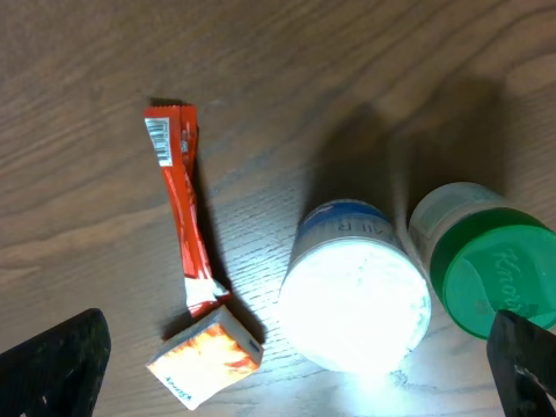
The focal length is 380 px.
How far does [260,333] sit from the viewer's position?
0.999 ft

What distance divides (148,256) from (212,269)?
5.1cm

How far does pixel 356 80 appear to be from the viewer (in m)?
0.24

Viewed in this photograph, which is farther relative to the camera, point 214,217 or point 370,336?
point 214,217

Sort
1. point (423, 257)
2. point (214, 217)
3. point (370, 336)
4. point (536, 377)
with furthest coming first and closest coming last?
point (214, 217) → point (423, 257) → point (370, 336) → point (536, 377)

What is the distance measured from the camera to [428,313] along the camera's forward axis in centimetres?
18.7

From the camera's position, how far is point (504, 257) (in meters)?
0.18

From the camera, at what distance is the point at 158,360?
284 millimetres

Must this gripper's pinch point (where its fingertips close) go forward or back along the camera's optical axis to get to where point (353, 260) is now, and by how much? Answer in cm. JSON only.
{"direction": "forward", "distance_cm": 9.1}

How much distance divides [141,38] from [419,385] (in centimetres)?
33.2

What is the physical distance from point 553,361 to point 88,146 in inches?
11.34

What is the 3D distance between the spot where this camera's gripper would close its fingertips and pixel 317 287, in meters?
0.10

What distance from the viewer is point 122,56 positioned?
252 mm

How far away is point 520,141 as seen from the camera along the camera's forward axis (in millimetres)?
236

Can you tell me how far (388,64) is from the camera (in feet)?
0.76

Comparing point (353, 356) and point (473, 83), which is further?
point (473, 83)

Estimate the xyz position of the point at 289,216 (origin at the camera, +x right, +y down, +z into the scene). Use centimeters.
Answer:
(0.8, 0.5, 27.1)

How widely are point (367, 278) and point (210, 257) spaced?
0.14 meters

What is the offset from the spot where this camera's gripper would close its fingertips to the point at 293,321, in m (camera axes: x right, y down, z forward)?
(0.004, 0.025, 0.105)

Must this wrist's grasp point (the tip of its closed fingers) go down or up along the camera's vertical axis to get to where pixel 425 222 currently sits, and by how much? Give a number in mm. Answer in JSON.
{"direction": "up", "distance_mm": 26}

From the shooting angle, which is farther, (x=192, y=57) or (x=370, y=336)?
(x=192, y=57)

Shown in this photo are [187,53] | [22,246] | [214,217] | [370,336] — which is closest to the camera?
[370,336]

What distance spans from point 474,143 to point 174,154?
19.8 cm

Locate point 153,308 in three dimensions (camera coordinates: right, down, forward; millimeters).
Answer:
(-101, 82, 311)

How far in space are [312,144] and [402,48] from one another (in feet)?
0.27

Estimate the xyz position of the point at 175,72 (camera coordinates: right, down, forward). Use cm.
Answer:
(-6.8, -9.0, 25.1)

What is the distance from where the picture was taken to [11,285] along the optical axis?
12.62 inches
